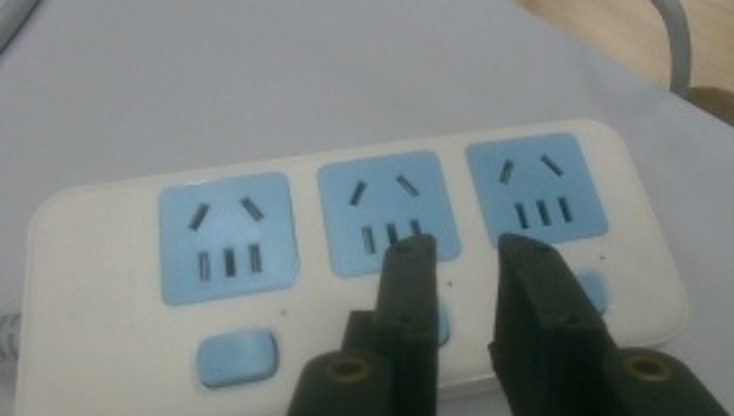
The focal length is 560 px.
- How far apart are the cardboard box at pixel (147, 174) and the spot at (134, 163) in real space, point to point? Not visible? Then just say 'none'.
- none
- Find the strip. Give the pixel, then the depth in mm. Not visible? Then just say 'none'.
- (304, 283), 141 mm
